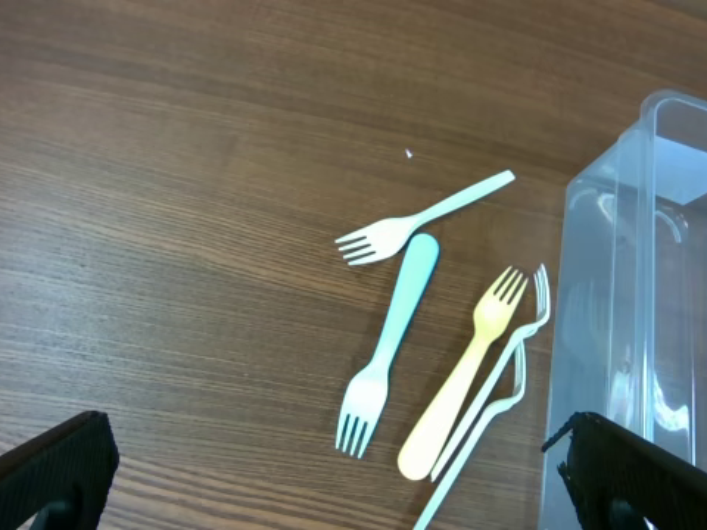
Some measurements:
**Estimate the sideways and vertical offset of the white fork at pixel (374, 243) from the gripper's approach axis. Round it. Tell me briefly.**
Shift 2 cm to the right and 6 cm down.

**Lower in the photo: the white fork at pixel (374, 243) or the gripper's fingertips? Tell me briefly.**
The gripper's fingertips are lower in the photo.

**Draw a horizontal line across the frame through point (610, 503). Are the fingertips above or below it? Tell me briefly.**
The fingertips appear above point (610, 503) in the frame.

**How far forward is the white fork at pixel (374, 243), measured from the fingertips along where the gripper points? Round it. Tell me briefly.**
24 cm in the pointing direction.

